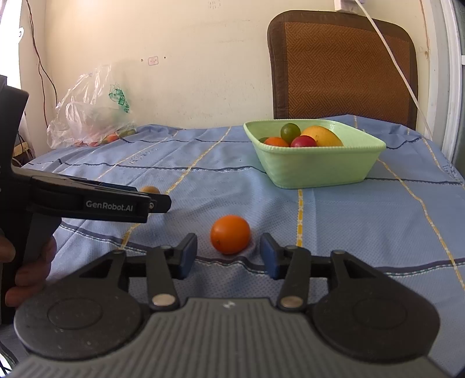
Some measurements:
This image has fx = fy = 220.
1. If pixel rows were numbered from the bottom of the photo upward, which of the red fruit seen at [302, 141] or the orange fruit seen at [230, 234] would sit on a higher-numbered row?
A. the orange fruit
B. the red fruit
B.
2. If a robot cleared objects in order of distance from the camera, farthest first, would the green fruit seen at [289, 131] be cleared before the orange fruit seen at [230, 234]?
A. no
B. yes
B.
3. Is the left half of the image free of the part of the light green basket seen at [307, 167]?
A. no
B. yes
B.
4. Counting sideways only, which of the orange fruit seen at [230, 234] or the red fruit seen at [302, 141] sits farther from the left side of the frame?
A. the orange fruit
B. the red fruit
B.
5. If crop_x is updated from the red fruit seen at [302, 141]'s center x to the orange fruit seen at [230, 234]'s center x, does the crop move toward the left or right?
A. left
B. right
A.
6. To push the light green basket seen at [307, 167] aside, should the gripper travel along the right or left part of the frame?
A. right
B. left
A.
